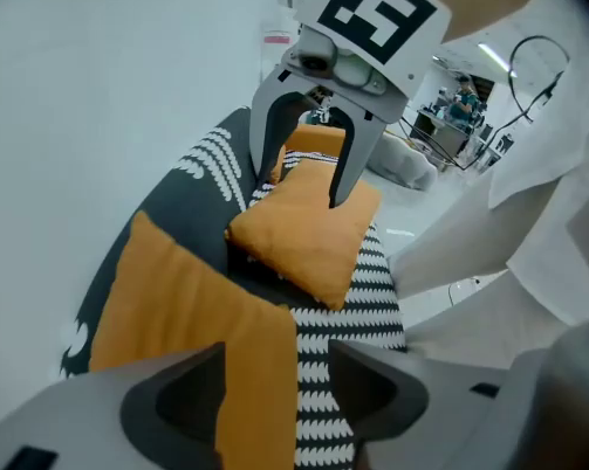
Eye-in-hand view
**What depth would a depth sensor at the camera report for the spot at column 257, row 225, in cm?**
45.4 centimetres

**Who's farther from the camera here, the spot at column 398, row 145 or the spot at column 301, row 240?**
the spot at column 398, row 145

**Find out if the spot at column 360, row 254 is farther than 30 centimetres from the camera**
yes

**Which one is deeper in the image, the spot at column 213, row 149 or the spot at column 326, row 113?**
the spot at column 326, row 113

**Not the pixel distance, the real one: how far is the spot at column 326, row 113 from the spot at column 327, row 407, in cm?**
174.5 centimetres

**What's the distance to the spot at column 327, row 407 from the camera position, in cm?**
28.0 centimetres

